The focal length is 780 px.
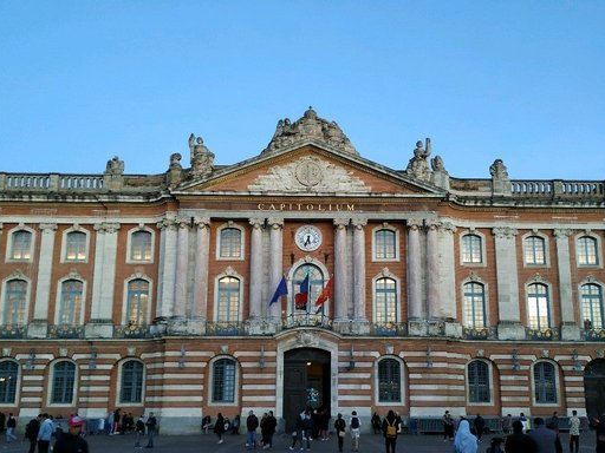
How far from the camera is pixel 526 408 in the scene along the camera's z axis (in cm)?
4317

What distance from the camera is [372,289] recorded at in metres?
43.5

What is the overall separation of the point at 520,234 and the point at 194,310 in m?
19.4

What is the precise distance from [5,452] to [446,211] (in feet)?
85.7

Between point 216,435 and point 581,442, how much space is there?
17597mm

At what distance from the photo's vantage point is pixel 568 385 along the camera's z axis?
43.5m

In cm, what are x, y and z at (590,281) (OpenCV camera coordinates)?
(1678, 321, 4511)

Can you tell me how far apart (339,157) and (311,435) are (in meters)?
15.4

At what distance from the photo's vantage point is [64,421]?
136 feet

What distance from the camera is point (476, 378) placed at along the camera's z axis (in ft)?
144

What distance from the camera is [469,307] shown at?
44822 mm

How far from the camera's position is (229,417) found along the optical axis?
135 feet

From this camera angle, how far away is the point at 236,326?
139ft

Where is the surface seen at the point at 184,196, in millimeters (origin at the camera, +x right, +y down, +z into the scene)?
(-6539, -1677, 43718)

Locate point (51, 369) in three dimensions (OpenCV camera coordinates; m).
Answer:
(-13.91, 7.96, 43.75)

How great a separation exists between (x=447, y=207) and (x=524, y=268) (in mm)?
5858

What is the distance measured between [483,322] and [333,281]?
360 inches

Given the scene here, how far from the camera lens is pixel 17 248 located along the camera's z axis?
149 feet
